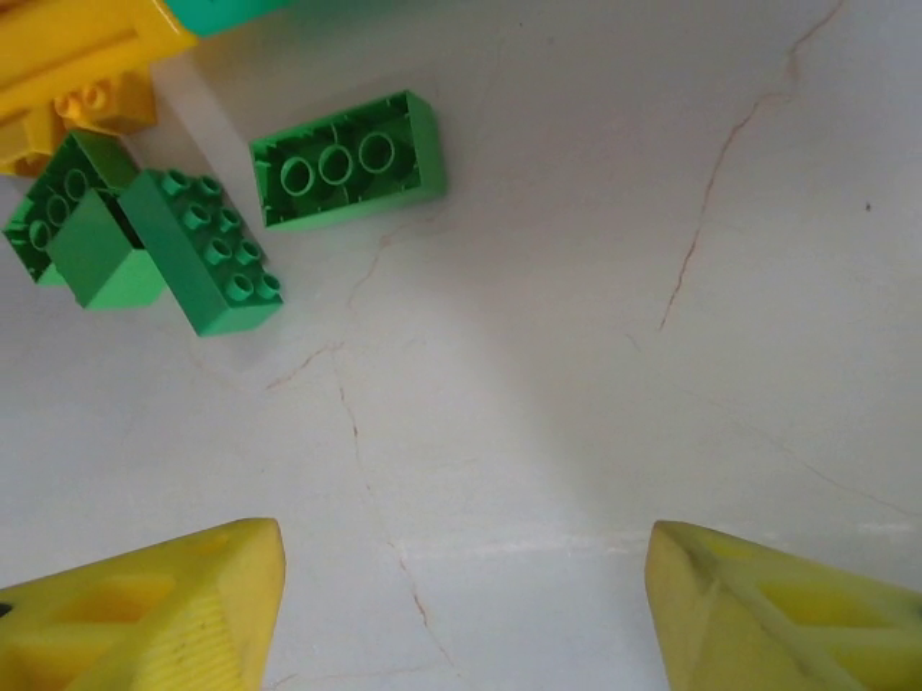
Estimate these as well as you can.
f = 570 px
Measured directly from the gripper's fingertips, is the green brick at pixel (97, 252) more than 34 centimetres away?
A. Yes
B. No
B
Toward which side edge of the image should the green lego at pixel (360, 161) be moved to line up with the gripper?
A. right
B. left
A
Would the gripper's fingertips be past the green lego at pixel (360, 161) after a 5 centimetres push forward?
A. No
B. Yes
A
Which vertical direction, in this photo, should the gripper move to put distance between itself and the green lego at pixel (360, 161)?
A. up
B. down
B
